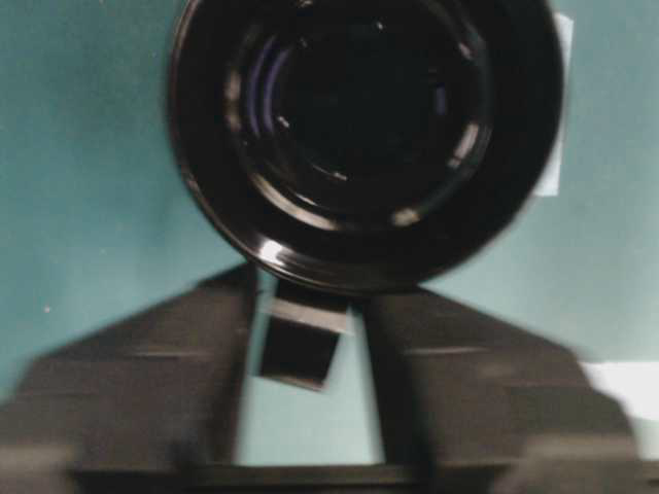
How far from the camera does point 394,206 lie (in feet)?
0.57

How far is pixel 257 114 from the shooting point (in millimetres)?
174

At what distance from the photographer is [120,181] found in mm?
188

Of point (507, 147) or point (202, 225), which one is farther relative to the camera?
point (202, 225)

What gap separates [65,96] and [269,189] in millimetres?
66

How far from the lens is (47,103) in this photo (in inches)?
7.24

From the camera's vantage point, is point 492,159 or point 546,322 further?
point 546,322

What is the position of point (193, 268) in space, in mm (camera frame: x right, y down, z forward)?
(-36, 7, 192)

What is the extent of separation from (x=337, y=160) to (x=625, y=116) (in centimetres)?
8.0

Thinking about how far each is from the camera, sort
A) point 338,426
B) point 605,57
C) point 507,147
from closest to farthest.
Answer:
point 507,147 → point 605,57 → point 338,426

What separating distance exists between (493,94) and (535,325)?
0.251 ft

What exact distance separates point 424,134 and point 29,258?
12.0cm

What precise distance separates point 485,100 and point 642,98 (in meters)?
0.06

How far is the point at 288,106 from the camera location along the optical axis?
0.18 meters

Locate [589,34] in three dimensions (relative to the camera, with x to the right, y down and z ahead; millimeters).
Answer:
(73, -56, 174)

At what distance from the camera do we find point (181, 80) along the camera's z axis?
139 millimetres

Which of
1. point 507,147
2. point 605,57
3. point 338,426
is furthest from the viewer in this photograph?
point 338,426

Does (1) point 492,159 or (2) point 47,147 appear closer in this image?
(1) point 492,159

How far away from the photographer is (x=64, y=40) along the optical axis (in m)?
0.18

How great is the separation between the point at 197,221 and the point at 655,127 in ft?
0.43

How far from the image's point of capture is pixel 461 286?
0.19 metres

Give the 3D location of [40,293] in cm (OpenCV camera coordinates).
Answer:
(-8.3, 1.5, 19.5)

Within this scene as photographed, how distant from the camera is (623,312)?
189 millimetres
